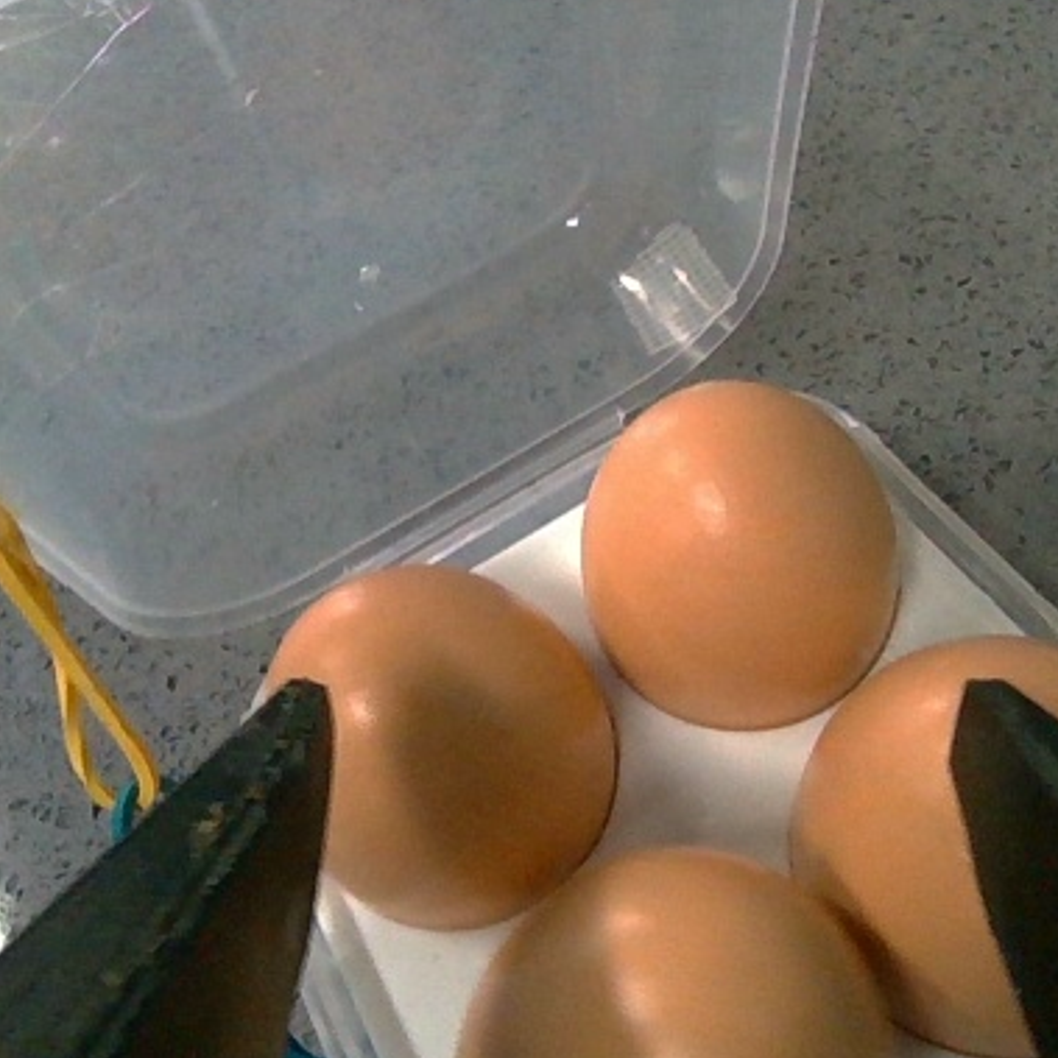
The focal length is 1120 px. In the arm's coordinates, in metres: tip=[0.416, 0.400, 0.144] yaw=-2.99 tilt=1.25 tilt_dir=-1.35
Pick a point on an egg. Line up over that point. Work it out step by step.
Egg: at (679, 986)
Where the gripper would land: (647, 812)
Offset right in the picture ≈ 0.002 m
Offset up in the picture ≈ -0.020 m
Picture right, in the arm's axes = (cos(yaw), sin(yaw)) = (cos(-2.99), sin(-2.99)) = (-0.989, -0.151)
Picture up, in the arm's axes = (-sin(yaw), cos(yaw)) = (0.151, -0.989)
Move = offset right · picture right + offset up · picture up = 0.002 · (-0.989, -0.151) + (-0.020) · (0.151, -0.989) = (-0.005, 0.019) m
Goal = tip + move = (0.416, 0.400) + (-0.005, 0.019) = (0.411, 0.419) m
Distance to move = √((-0.005)² + 0.019²) = 0.01965 m
Already lined up (within 0.02 m)? 0.01965 < 0.02, so yes
